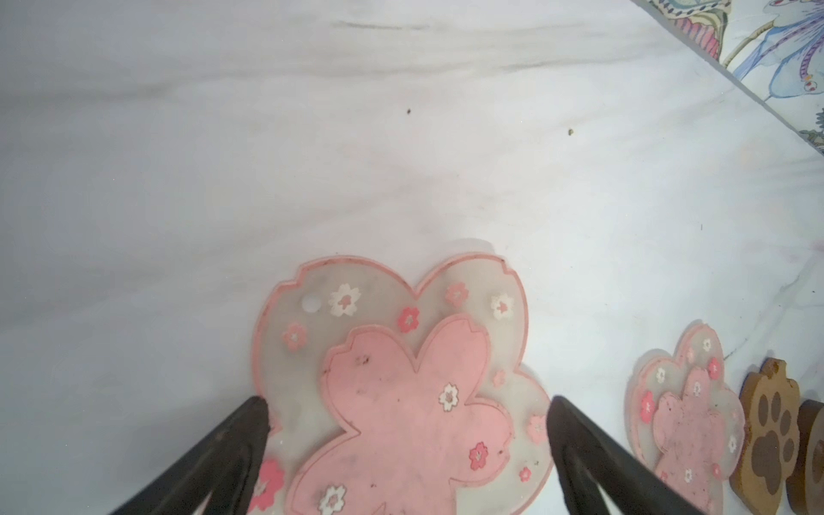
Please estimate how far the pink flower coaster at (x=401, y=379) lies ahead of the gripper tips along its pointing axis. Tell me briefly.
Around 24 mm to go.
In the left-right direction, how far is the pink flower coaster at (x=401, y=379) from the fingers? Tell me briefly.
Estimate: 2 mm left.
